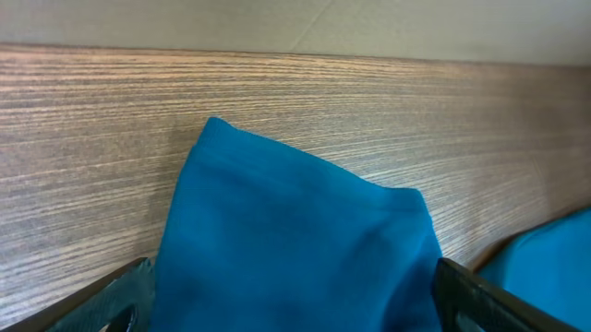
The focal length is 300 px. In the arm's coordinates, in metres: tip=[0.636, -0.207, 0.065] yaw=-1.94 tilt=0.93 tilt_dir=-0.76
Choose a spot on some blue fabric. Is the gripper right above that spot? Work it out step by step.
Blue fabric: pixel (300, 252)
Where the gripper would land: (231, 276)
Offset right in the image ≈ 0.039 m
Offset up in the image ≈ 0.014 m
Image right, in the arm's axes = (cos(yaw), sin(yaw)) = (cos(-1.94), sin(-1.94)) = (-0.361, -0.933)
Image up, in the arm's axes = (-sin(yaw), cos(yaw)) = (0.933, -0.361)
Move = offset right × image right + offset up × image up = 0.039 × (-0.361, -0.933) + 0.014 × (0.933, -0.361) = (-0.001, -0.041) m
Target = tip + move = (0.636, -0.207) + (-0.001, -0.041) = (0.635, -0.248) m
Distance to move = √((-0.001)² + (-0.041)²) = 0.041 m
Lined up (within 0.02 m)? 0.041 ≥ 0.02, so no
